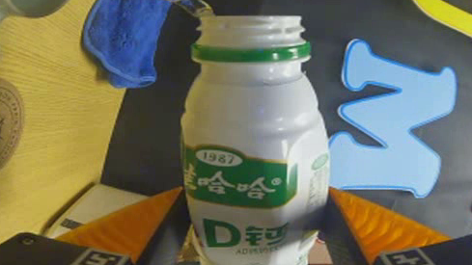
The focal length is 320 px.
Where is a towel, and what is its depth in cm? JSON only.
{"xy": [127, 14], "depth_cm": 36.2}
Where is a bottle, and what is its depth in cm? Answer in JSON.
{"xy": [256, 169], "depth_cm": 10.2}
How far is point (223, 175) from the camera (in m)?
0.105
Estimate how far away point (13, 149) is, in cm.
24.0
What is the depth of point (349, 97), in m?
0.538
